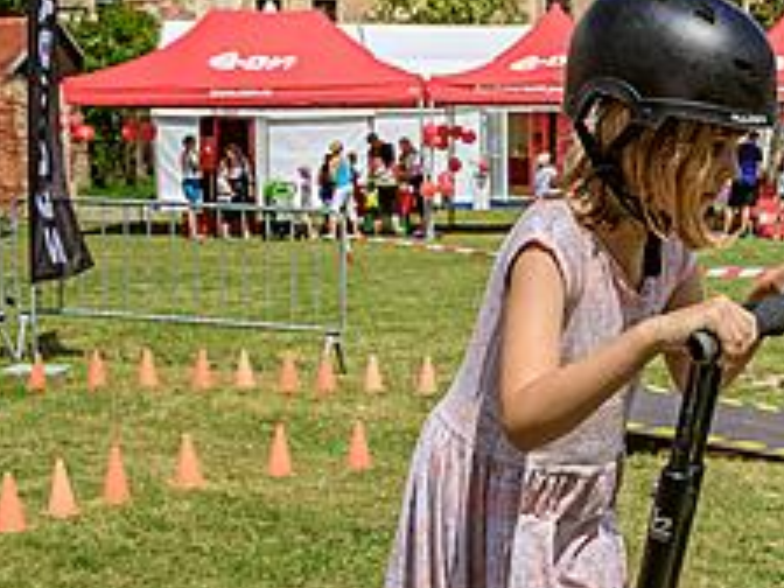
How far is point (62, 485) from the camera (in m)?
8.29
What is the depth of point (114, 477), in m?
8.57
